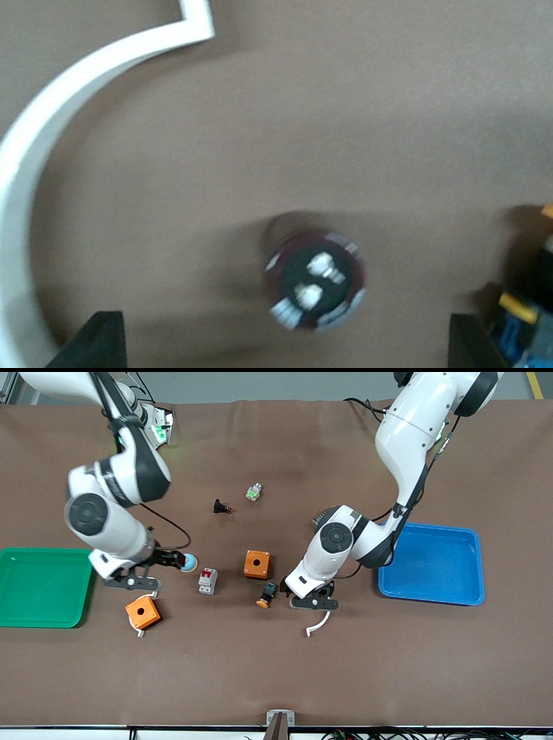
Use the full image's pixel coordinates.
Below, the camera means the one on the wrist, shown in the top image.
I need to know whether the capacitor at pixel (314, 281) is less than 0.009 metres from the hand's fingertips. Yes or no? no
